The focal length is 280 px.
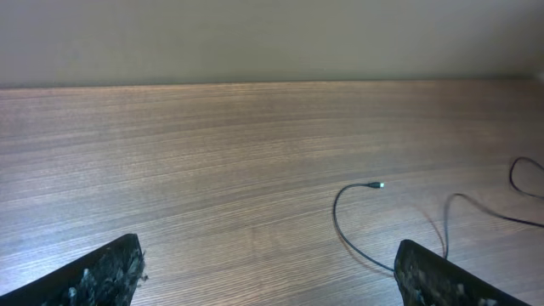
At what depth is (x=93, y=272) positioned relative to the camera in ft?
0.229

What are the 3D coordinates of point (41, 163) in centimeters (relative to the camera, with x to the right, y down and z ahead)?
(-33.5, 1.4, 39.5)

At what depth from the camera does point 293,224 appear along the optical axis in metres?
0.440

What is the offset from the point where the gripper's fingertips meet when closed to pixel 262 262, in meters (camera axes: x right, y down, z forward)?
(-0.014, 0.125, 0.308)

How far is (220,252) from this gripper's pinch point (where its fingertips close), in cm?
32.9

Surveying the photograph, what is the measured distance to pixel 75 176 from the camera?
398 millimetres

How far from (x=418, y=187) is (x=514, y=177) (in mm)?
268

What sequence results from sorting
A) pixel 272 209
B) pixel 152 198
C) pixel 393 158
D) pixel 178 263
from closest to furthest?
pixel 178 263 < pixel 152 198 < pixel 272 209 < pixel 393 158

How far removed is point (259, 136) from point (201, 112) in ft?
0.369

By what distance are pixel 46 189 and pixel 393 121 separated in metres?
0.633

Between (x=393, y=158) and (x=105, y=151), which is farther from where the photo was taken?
(x=393, y=158)

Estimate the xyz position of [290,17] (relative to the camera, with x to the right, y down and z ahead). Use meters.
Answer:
(0.029, -0.224, 0.451)

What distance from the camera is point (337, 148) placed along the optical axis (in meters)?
0.530

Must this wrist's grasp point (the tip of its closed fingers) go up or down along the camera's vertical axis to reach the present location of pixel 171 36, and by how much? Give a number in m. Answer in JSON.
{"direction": "up", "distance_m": 0.218}

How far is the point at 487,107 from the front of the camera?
70.3 centimetres

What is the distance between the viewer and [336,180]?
0.496 meters

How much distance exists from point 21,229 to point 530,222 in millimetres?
879

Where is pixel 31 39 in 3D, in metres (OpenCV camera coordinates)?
(-0.338, -0.161, 0.384)

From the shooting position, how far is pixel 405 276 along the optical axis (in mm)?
89

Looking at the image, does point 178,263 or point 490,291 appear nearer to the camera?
point 490,291

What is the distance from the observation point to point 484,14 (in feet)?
1.805

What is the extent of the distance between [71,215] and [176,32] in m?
0.306

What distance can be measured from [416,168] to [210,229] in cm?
41.8

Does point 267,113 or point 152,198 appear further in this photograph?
point 267,113

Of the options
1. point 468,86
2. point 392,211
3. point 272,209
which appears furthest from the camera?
point 468,86

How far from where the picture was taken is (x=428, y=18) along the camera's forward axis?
20.56 inches

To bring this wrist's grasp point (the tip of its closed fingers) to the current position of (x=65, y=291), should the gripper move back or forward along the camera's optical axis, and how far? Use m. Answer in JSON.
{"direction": "back", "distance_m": 0.034}
